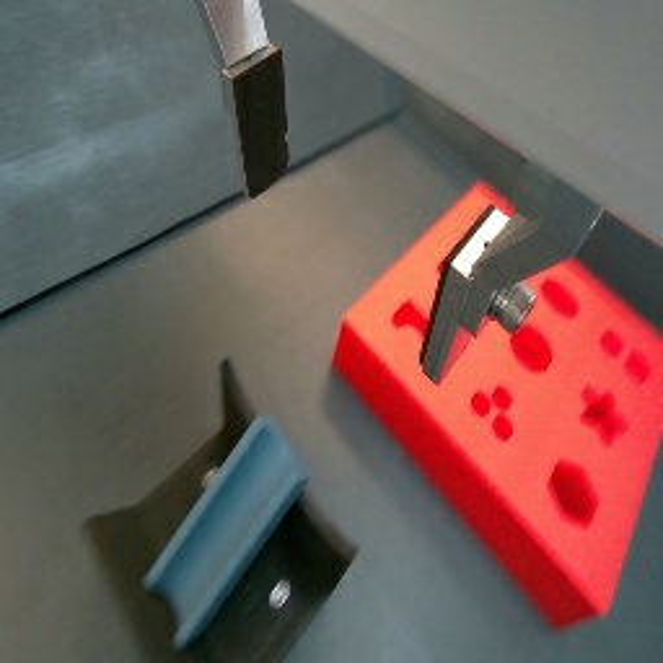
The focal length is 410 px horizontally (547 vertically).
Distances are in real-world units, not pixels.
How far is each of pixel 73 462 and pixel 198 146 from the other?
249 mm

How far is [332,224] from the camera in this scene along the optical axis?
44.7 cm

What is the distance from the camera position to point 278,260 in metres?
0.407

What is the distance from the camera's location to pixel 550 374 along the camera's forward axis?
33.5cm

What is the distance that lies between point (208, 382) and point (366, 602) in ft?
0.572

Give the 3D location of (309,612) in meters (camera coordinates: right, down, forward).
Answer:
(-0.009, 0.137, 0.262)

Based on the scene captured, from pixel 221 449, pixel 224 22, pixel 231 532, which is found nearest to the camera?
pixel 224 22

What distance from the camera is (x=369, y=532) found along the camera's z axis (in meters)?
0.299

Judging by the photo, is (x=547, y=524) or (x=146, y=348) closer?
(x=547, y=524)

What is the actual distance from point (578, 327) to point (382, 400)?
7.69 inches

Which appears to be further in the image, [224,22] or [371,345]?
[371,345]

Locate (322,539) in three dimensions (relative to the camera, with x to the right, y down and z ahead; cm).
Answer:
(-0.1, 9.2, 23.6)

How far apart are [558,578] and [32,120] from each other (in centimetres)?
47.4

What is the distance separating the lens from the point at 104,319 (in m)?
0.341

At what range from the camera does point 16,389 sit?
30.0 centimetres

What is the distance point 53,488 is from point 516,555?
327 millimetres

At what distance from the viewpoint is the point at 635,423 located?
1.073 ft

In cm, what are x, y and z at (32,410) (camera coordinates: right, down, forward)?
(-21.5, 4.4, 29.5)

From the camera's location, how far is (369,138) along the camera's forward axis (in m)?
0.536

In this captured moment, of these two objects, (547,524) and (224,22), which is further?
(547,524)

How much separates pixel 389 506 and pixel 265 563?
3.94 inches

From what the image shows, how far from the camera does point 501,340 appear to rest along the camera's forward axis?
0.343m

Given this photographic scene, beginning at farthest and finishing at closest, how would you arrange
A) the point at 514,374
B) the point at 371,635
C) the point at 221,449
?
the point at 514,374 > the point at 221,449 > the point at 371,635
